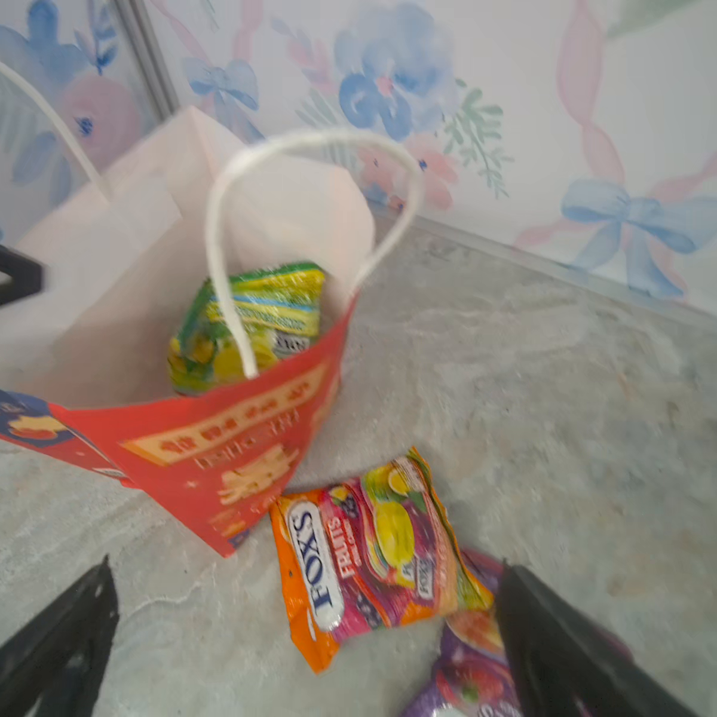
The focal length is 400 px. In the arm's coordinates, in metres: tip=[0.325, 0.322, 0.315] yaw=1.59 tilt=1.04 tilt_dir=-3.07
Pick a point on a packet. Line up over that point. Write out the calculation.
Packet: pixel (373, 571)
Going straight down, the gripper lands at: (336, 621)
Gap right in the picture ≈ 0.031 m
Gap up in the picture ≈ 0.031 m
Picture right, in the arm's axes = (cos(yaw), sin(yaw)) = (cos(1.59), sin(1.59)) = (-0.019, 1.000)
Picture up, in the arm's axes = (-sin(yaw), cos(yaw)) = (-1.000, -0.019)
Move = gap right * picture right + gap up * picture up = 0.031 * (-0.019, 1.000) + 0.031 * (-1.000, -0.019) = (-0.032, 0.030) m
Goal = tip + move = (0.325, 0.322) + (-0.032, 0.030) = (0.293, 0.352) m
Distance to move = sqrt((-0.032)^2 + 0.030^2) = 0.044 m
Lined up already (within 0.02 m)? 0.044 >= 0.02, so no
